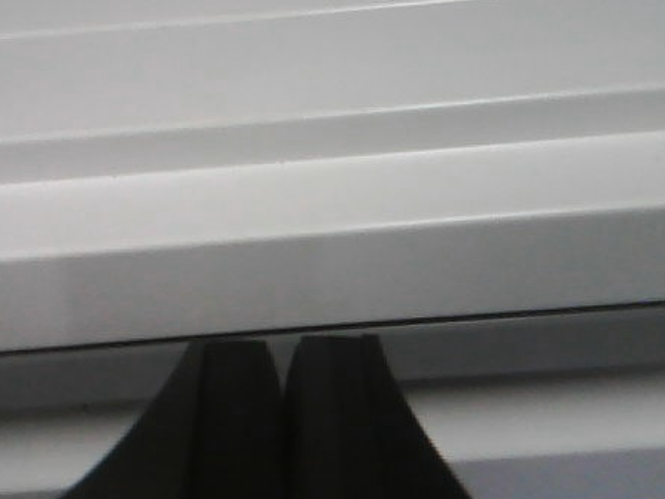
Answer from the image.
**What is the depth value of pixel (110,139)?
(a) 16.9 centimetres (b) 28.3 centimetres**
(a) 16.9 centimetres

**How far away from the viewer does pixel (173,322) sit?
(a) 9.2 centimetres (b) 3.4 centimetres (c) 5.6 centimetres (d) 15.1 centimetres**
(d) 15.1 centimetres

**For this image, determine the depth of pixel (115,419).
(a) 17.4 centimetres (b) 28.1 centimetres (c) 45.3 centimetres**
(a) 17.4 centimetres

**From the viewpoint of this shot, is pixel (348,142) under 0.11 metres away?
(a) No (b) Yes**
(a) No

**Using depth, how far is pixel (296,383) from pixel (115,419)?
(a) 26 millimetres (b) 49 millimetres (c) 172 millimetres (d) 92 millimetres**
(d) 92 millimetres

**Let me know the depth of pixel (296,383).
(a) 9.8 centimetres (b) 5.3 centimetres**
(a) 9.8 centimetres

